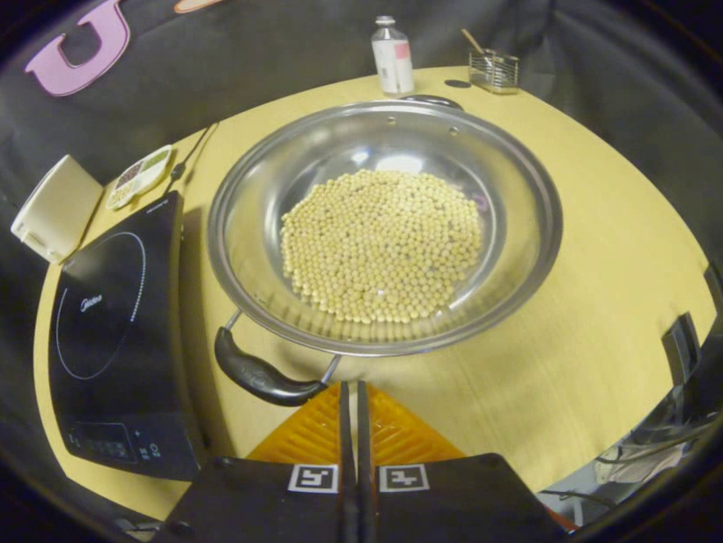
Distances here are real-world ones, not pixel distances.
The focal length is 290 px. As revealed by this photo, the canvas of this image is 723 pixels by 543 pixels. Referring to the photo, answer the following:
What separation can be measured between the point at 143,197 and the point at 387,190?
43.1cm

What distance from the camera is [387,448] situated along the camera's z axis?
88mm

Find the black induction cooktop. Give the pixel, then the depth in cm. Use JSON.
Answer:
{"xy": [114, 336], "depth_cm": 18.0}

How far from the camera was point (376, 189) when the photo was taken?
26.8cm

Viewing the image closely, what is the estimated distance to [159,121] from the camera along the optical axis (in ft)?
1.314

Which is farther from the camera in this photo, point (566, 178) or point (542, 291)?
point (566, 178)

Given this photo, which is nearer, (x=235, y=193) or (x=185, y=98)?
(x=235, y=193)

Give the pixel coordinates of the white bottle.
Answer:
(392, 55)

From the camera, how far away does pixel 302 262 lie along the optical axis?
0.239 meters

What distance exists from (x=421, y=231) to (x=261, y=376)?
0.183m

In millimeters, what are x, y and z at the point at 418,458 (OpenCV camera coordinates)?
(22, 77, 80)

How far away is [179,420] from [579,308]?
0.330 m

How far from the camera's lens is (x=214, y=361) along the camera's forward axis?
214 mm

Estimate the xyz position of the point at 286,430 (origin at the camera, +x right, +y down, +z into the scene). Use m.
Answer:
(-0.030, 0.074, 0.096)

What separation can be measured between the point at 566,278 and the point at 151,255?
397mm

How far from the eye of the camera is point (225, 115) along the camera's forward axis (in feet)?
1.541

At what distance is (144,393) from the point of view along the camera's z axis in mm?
150

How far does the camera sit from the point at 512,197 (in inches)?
8.09

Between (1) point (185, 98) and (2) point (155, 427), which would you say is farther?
(1) point (185, 98)
